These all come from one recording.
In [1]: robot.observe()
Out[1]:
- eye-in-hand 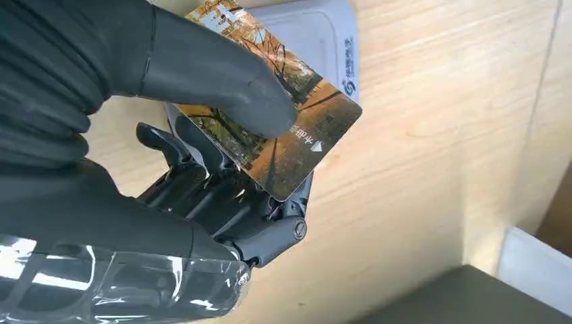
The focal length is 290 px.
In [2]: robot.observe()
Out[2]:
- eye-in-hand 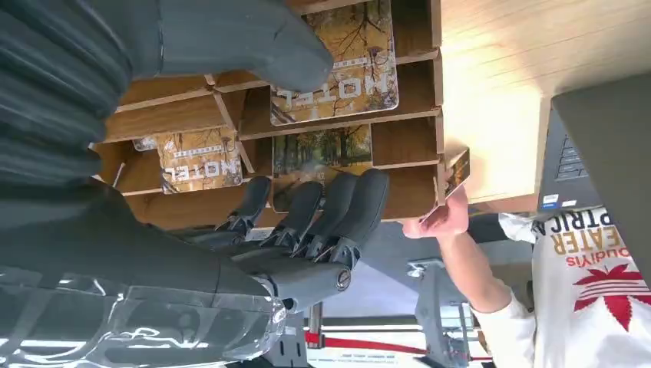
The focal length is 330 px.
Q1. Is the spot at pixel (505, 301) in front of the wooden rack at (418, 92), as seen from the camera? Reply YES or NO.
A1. NO

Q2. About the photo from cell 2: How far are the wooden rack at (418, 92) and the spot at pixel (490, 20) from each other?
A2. 120 millimetres

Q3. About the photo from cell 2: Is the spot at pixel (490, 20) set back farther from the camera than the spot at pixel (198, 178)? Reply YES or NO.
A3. YES

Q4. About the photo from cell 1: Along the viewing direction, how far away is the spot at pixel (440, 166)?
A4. 295 millimetres

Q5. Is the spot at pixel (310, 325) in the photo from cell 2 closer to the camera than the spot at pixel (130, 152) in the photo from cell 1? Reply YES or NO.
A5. NO

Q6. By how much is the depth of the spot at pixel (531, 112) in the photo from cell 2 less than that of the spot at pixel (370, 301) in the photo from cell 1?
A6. 62 millimetres

